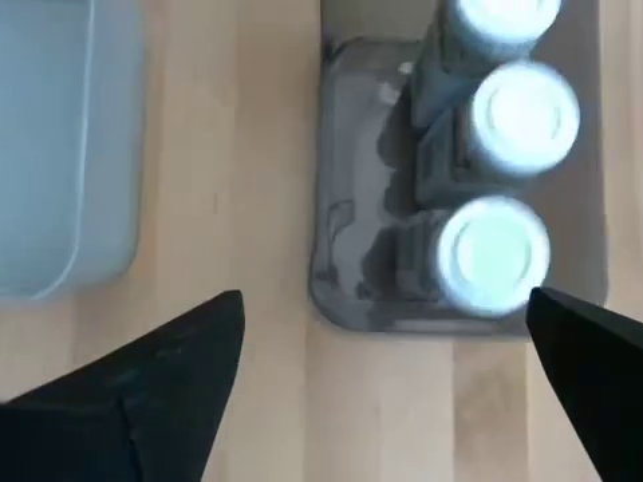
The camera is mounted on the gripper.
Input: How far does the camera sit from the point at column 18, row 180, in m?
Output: Its depth is about 0.282 m.
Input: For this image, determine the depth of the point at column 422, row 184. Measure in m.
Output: Maybe 0.258 m.
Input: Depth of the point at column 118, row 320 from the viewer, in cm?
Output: Its depth is about 27.5 cm.
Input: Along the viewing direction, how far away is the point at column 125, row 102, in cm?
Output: Looks like 25.0 cm.
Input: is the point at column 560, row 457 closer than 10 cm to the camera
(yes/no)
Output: no
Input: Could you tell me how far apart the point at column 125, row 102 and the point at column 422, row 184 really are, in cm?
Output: I'd say 17.7 cm.
